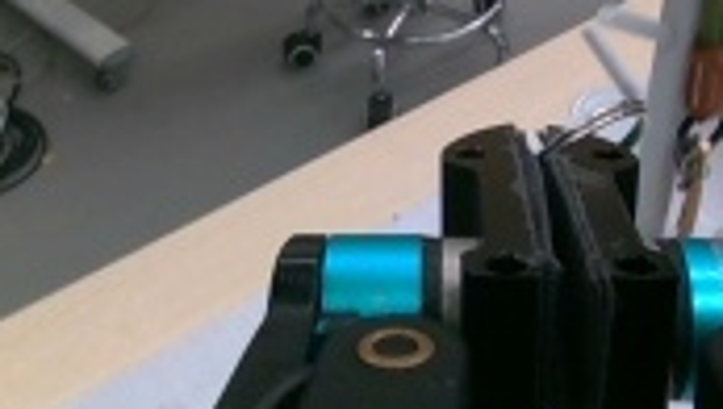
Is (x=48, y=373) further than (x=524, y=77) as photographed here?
No

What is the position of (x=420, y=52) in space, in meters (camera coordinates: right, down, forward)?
(0.108, -0.273, 1.606)

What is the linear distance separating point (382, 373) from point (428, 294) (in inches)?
0.70

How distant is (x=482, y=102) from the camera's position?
55.9 centimetres

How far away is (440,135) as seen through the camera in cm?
54.1

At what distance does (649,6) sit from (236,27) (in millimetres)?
1194

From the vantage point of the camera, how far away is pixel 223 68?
5.329ft

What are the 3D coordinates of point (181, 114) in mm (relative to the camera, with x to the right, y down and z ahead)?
(-296, -152, 1543)

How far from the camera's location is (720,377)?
0.07 metres

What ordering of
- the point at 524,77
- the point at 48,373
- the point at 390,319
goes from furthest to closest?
the point at 524,77 > the point at 48,373 > the point at 390,319

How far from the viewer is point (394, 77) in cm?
156.3

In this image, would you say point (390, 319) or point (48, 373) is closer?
point (390, 319)

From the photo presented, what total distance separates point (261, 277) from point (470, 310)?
387 mm

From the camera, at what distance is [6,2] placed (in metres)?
1.81

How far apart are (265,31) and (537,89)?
47.06 inches

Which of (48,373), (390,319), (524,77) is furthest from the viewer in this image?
(524,77)

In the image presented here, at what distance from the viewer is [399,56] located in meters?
1.61

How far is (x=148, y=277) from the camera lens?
1.559 ft

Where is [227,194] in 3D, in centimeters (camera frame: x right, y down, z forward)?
(-20.1, -1.8, 141.2)

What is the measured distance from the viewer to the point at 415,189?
49.8 centimetres

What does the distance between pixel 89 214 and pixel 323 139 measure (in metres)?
0.38
